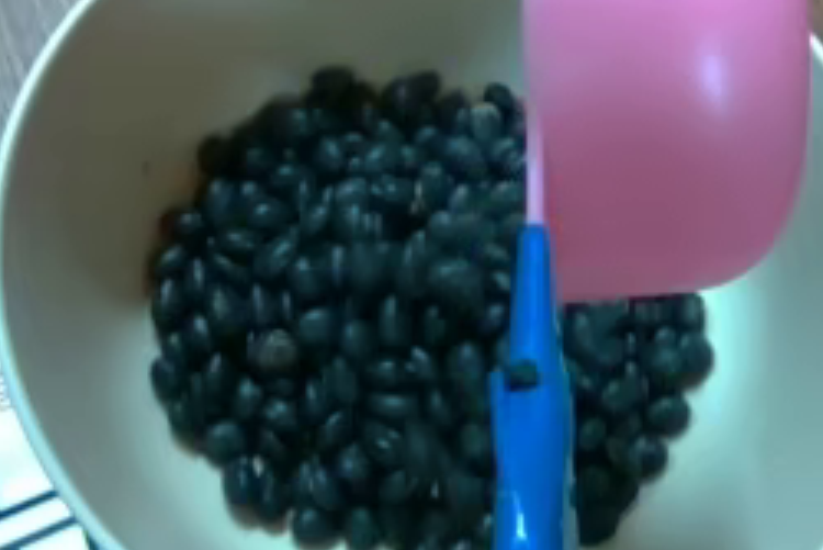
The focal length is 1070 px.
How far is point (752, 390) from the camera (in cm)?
24.1
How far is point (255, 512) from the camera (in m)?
0.215
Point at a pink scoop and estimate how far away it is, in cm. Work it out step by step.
Location: (669, 27)
Endpoints: (525, 41), (808, 41)
Size in pixels = 808 - 525 = 283 px
Actual size ≈ 3.5 cm
Distance = focal length * actual size / size in pixels = 1070 * 3.5 / 283 = 13.2 cm
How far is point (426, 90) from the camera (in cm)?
25.6
